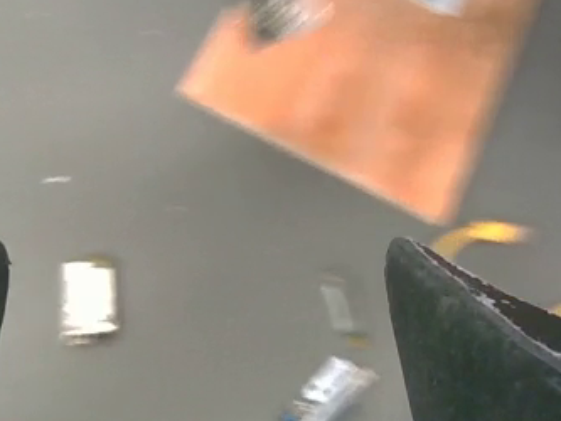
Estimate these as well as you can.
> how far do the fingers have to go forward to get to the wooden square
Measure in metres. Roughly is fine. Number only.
0.30
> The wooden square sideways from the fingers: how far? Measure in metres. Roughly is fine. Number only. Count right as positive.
0.14
